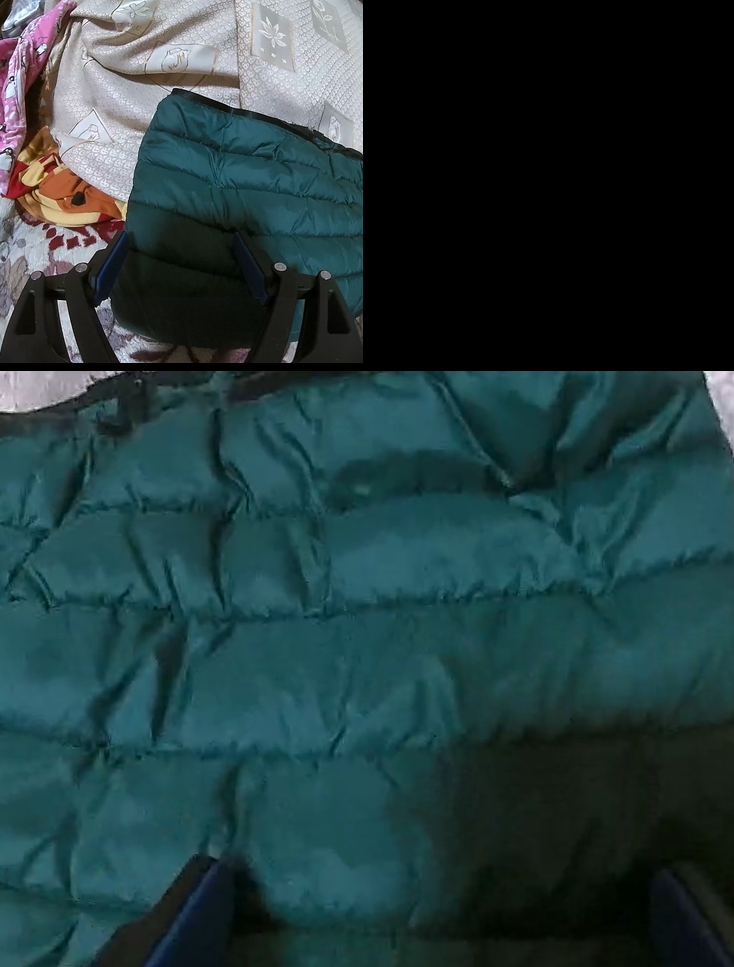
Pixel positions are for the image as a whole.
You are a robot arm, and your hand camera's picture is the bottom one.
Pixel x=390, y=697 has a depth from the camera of 0.136 m.
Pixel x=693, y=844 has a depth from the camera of 0.105 m.
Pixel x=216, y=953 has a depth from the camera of 0.104 m.
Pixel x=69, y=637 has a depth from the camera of 0.161 m.
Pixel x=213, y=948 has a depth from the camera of 0.104 m.
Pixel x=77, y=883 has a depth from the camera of 0.134 m.
